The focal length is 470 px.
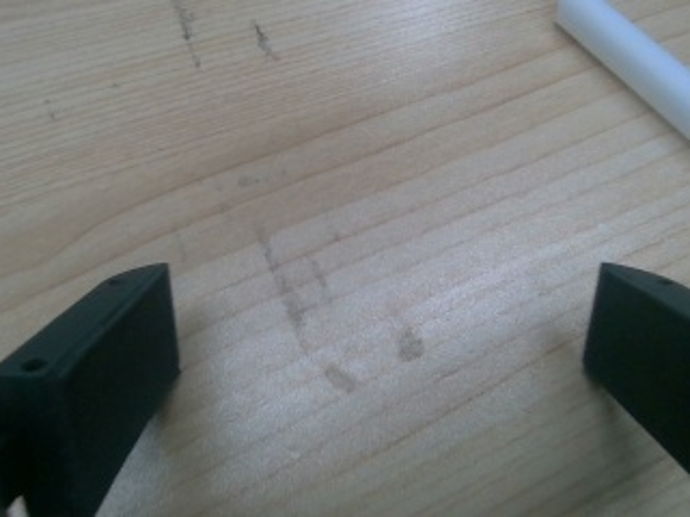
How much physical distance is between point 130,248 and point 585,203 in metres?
0.116

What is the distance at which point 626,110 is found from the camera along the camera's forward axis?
13.6cm

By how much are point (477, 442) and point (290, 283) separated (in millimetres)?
54

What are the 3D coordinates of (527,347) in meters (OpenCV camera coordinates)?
(0.041, 0.020, 0.107)

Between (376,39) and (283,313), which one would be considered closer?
(283,313)

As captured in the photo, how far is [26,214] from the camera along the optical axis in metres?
0.117

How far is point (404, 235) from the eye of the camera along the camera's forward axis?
117 millimetres

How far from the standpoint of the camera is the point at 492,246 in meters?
0.117

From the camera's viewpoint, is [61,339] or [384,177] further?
[384,177]

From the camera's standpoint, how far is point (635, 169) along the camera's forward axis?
0.420 ft

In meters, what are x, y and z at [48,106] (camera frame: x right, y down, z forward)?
(-0.086, -0.044, 0.132)

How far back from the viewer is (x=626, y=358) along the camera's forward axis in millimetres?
81

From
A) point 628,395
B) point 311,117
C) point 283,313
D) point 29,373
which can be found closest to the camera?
point 29,373

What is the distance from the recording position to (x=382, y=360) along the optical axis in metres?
0.104

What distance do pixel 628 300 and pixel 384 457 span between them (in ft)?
0.179

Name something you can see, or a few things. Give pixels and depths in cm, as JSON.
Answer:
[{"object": "white rod", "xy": [684, 102], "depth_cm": 13.2}]

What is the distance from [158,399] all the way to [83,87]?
102 mm

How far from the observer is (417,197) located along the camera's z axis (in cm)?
12.2
